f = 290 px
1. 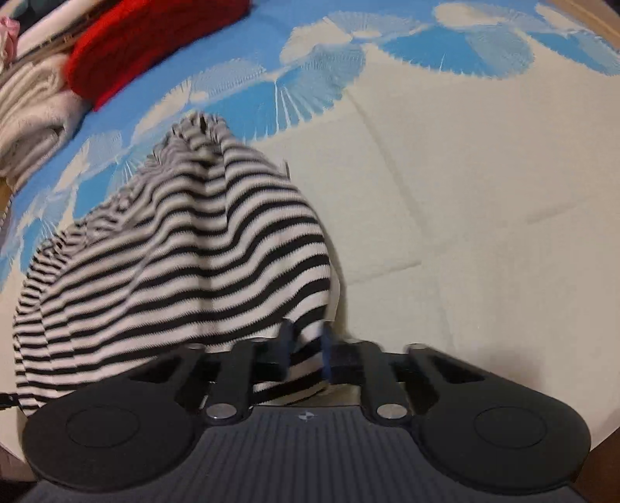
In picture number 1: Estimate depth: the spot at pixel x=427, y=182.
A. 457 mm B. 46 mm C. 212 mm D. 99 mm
C. 212 mm

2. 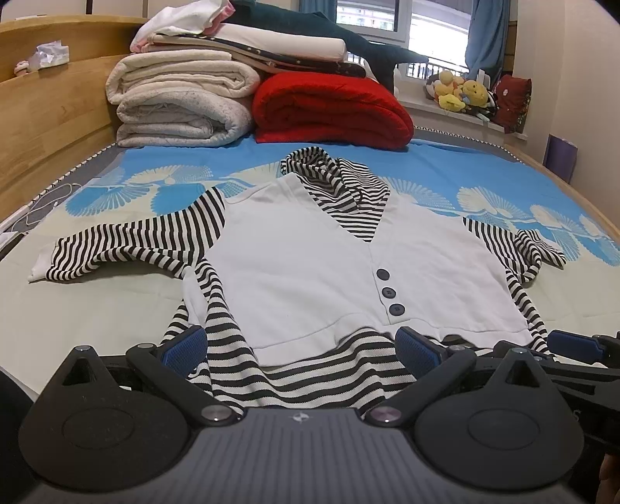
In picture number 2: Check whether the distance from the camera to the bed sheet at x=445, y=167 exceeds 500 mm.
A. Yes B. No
A. Yes

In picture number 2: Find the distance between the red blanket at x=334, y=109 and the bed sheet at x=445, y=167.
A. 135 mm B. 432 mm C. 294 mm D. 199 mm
B. 432 mm

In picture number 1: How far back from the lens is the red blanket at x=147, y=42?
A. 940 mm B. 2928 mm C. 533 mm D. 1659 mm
C. 533 mm

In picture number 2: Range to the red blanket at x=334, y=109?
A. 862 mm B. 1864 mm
A. 862 mm

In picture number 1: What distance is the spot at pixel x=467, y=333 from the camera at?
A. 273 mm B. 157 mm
B. 157 mm

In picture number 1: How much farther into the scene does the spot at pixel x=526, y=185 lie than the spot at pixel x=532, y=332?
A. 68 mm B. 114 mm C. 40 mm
C. 40 mm

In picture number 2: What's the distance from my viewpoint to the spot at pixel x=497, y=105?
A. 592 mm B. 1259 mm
B. 1259 mm

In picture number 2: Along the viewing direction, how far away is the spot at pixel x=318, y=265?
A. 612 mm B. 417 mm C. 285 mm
B. 417 mm

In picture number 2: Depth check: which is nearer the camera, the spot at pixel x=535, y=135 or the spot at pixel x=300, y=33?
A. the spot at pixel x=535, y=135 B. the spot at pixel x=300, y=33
B. the spot at pixel x=300, y=33

